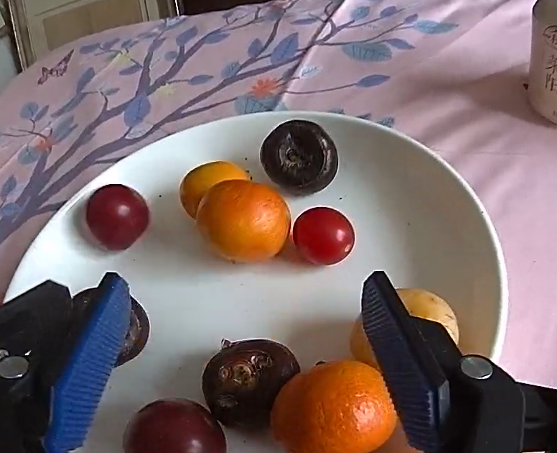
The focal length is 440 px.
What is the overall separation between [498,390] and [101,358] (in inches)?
3.16

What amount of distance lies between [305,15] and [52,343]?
43.9 cm

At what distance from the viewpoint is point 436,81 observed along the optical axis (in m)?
0.324

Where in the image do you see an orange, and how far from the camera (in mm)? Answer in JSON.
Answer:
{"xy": [335, 411], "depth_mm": 135}

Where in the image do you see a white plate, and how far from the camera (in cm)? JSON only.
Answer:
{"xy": [475, 224], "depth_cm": 19.5}

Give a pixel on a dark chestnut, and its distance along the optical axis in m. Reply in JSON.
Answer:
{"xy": [249, 382], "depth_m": 0.170}

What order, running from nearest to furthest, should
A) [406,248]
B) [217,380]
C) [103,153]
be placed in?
[217,380] < [406,248] < [103,153]

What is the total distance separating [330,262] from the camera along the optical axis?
221 mm

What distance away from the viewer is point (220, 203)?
217 millimetres

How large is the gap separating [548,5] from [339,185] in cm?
18.3

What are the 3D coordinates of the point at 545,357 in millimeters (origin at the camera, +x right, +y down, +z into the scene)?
(123, 64, 172)

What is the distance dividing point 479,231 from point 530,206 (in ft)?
0.215

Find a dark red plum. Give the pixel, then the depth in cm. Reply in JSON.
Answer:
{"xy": [175, 444], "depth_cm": 14.4}

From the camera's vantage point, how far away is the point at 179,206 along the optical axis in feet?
0.933

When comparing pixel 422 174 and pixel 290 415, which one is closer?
pixel 290 415

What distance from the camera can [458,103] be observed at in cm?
30.1

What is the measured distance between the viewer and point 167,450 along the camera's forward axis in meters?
0.143

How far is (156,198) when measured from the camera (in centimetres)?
29.1

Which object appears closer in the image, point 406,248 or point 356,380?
point 356,380

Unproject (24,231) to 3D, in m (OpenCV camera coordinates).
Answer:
(-0.202, 0.009, 0.312)

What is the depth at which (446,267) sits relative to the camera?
0.201 meters
